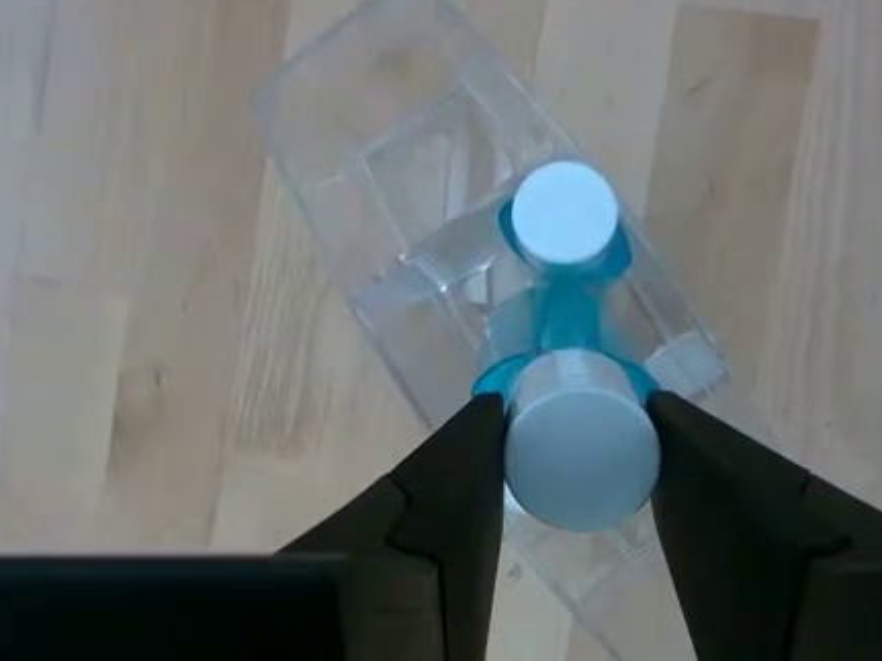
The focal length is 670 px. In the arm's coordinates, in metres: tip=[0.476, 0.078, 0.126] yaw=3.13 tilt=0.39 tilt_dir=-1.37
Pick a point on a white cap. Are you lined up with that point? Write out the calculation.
White cap: at (582, 436)
Where the gripper would land: (570, 414)
Error right in the image ≈ 0.002 m
Error up in the image ≈ 0.000 m
Image right, in the arm's axes = (cos(yaw), sin(yaw)) = (cos(3.13), sin(3.13)) = (-1.000, 0.012)
Image up, in the arm's axes = (-sin(yaw), cos(yaw)) = (-0.012, -1.000)
Move = error right * image right + error up * image up = 0.002 * (-1.000, 0.012) + 0.000 * (-0.012, -1.000) = (-0.002, 0.000) m
Goal = tip + move = (0.476, 0.078) + (-0.002, 0.000) = (0.474, 0.078) m
Length of the move = sqrt((-0.002)^2 + 0.000^2) = 0.002 m
Lined up (within 0.02 m)? 0.002 < 0.02, so yes
